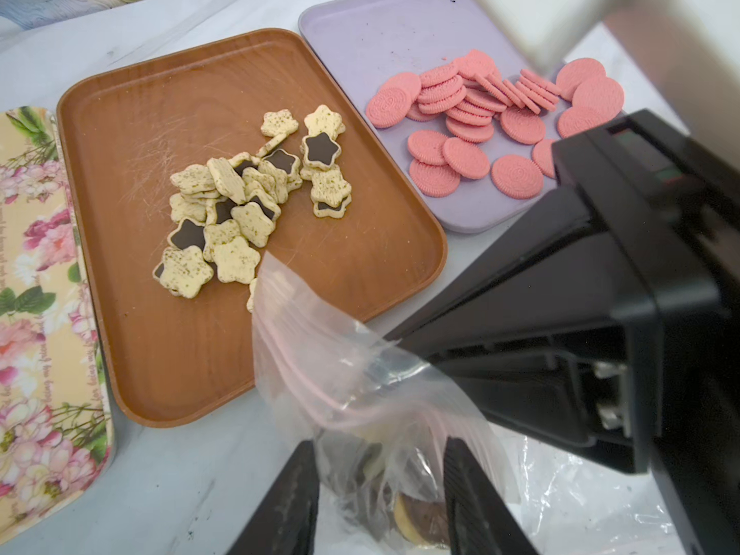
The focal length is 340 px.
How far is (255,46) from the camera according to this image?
0.347m

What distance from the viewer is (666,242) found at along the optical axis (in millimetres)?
65

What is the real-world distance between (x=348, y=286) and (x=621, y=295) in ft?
0.606

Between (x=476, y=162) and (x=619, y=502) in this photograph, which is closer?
(x=619, y=502)

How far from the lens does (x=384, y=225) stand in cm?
25.8

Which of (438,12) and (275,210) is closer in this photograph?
(275,210)

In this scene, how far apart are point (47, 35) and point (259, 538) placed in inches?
19.85

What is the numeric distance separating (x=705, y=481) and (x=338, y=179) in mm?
236

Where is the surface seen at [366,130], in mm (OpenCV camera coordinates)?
(-2, -116, 286)

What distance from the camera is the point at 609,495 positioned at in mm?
188

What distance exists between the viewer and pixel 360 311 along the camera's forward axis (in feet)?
0.753

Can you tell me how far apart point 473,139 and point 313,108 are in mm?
145

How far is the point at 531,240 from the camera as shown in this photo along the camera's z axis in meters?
0.087

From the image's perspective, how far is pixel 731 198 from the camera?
6.5 centimetres

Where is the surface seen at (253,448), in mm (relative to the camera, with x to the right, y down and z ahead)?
(-64, 89, 198)

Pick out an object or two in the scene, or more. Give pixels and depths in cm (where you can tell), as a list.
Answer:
- lilac tray (386, 24): 37.2 cm
- bag (323, 370)
- star biscuits (227, 206): 23.8 cm
- brown tray (174, 348): 21.8 cm

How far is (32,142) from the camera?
289 mm

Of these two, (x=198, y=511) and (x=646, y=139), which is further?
(x=198, y=511)
